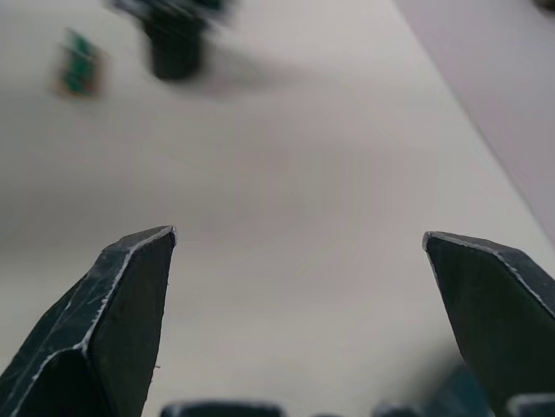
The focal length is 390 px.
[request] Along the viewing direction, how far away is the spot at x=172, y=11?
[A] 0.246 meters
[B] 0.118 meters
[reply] [A]
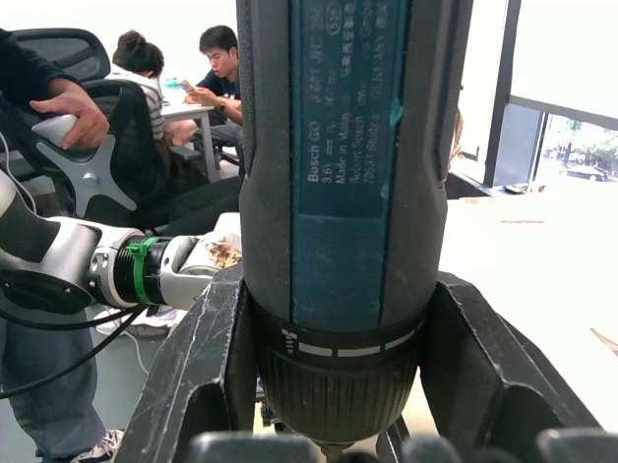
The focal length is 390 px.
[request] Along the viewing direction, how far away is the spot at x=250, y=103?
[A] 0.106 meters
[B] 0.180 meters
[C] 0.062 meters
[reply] [C]
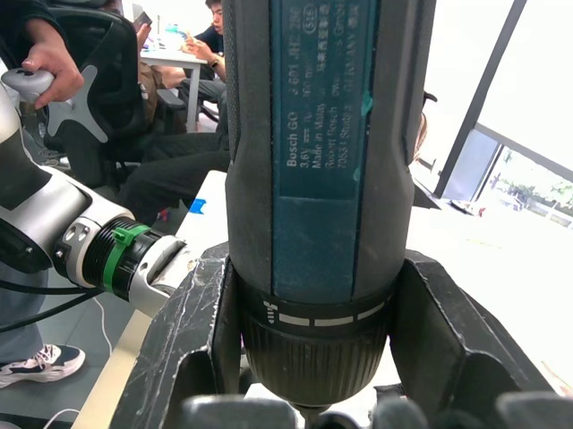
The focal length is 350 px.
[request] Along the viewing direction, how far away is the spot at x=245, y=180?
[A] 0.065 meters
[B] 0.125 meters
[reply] [A]
